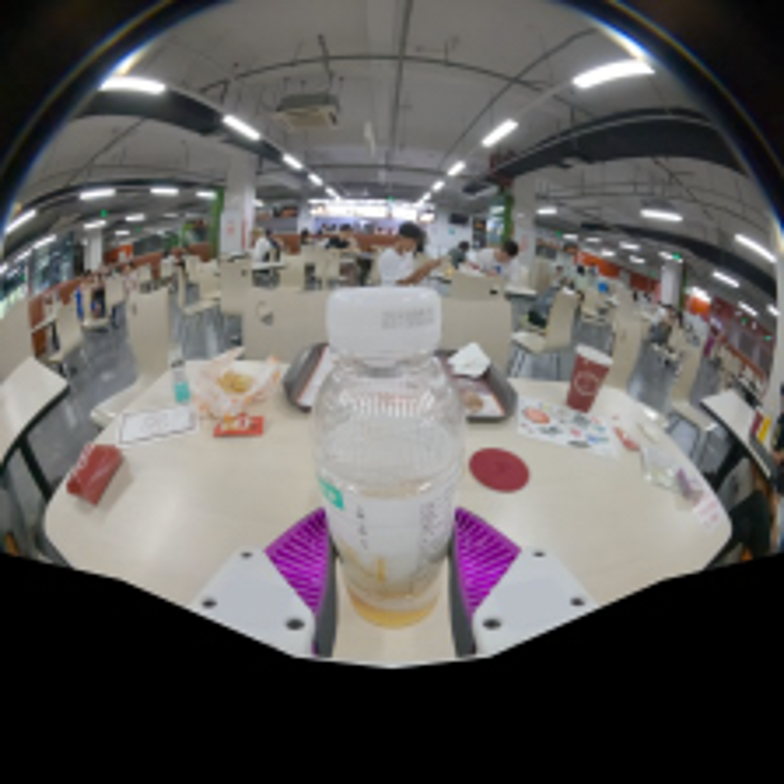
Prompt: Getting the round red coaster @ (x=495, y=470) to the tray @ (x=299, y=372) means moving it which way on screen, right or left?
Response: Left.

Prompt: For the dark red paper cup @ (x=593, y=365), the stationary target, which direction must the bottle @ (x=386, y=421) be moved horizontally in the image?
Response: Right.

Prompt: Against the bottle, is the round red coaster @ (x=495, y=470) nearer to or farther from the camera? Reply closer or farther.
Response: Farther.

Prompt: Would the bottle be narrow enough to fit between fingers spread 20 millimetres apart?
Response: No.

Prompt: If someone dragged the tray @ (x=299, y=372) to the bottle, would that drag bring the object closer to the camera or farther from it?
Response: Closer.

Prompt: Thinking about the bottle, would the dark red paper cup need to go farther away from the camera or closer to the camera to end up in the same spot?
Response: Closer.

